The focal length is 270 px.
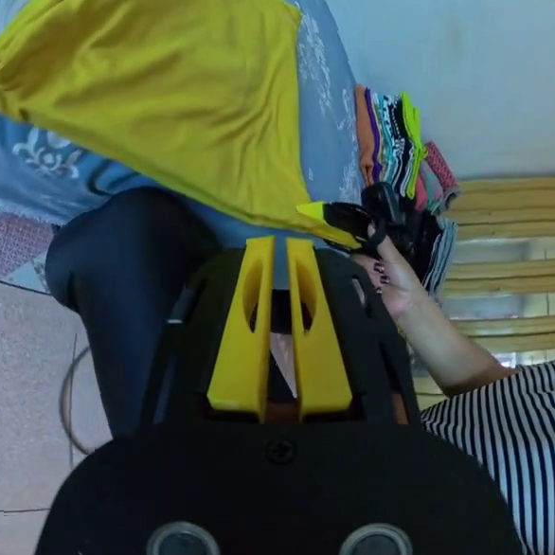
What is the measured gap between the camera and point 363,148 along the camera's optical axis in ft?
4.46

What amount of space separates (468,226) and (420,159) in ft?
5.16

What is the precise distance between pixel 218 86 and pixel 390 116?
1475 mm

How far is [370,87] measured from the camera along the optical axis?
159.2cm

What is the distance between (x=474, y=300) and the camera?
2242 millimetres

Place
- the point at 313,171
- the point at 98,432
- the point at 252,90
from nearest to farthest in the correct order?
the point at 252,90, the point at 313,171, the point at 98,432

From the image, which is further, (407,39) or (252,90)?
(407,39)

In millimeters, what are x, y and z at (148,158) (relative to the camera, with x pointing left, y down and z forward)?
(139, -124, 245)

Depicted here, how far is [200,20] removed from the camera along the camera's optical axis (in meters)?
0.25

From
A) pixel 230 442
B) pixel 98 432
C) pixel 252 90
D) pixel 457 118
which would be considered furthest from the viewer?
pixel 457 118

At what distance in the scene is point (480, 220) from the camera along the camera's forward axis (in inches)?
89.38

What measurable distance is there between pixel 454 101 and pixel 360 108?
955 mm

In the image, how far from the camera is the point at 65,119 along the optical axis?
0.16 m

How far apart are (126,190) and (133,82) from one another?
0.14 metres

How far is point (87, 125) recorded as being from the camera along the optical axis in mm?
178

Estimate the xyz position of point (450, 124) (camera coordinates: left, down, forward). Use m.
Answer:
(-1.513, -1.289, 1.764)

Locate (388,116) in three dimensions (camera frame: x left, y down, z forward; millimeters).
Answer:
(-686, -971, 1346)

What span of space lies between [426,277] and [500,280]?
3.991 feet

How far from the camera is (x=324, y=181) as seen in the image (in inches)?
32.28

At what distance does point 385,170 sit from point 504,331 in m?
2.07

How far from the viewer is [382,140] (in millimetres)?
1345

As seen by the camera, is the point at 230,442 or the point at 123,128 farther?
the point at 123,128

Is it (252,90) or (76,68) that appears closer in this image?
(76,68)
